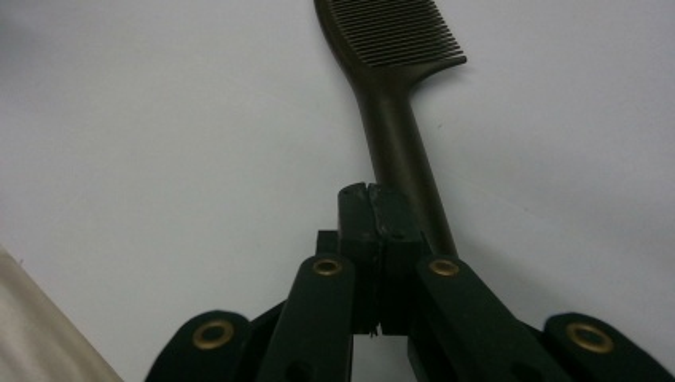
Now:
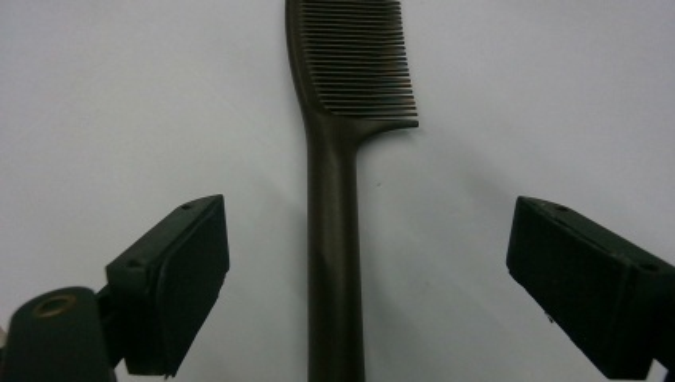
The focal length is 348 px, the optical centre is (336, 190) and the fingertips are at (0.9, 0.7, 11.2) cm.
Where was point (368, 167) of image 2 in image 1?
[425, 113]
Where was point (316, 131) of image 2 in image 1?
[363, 82]
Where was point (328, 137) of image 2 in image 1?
[377, 84]
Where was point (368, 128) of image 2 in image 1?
[415, 71]
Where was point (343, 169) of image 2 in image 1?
[396, 106]
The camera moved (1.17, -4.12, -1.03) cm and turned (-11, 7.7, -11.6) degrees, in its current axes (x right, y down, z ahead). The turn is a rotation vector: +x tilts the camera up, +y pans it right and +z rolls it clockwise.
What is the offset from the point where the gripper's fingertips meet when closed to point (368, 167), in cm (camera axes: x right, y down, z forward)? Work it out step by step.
Same point in image 1: (425, 113)
Lens distortion: small
Corrected for the turn = (425, 113) rotated by (11, -7.7, 11.6) degrees = (401, 59)
Shift in y = 59 − 167 = -108 px
Pixels from centre = 59 − 190 = -131 px
Depth = (focal length × move down − pixels from centre × move ahead) / shift = (348 × (-4.12) − (-131) × (-1.03)) / (-108) = (-1433.76 − 134.93) / (-108) = -1568.69 / (-108) = 14.5 cm
Right of the camera = (x − centre x) × depth / focal length = (368 − 336) × 14.5 / 348 = 1.3 cm
Down from the camera = (y − centre y) × depth / focal length = (167 − 190) × 14.5 / 348 = -1.0 cm
Offset = (right, down, depth) − fingertips = (1.3, -1.0, 14.5) − (0.9, 0.7, 11.2) = (0.4, -1.7, 3.3) cm
Would closing now pinch that exact spot? no
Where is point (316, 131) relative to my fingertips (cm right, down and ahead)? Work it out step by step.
Same point in image 1: (363, 82)
Lens distortion: small
Corrected for the turn = (363, 82) rotated by (11, -7.7, 11.6) degrees = (347, 8)
Shift in y = 8 − 131 = -123 px
Pixels from centre = 8 − 190 = -182 px
Depth = (focal length × move down − pixels from centre × move ahead) / shift = (348 × (-4.12) − (-182) × (-1.03)) / (-123) = (-1433.76 − 187.46) / (-123) = -1621.22 / (-123) = 13.2 cm
Right of the camera = (x − centre x) × depth / focal length = (316 − 336) × 13.2 / 348 = -0.8 cm
Down from the camera = (y − centre y) × depth / focal length = (131 − 190) × 13.2 / 348 = -2.2 cm
Offset = (right, down, depth) − fingertips = (-0.8, -2.2, 13.2) − (0.9, 0.7, 11.2) = (-1.7, -2.9, 2.0) cm
Would closing now pinch that exact spot? no
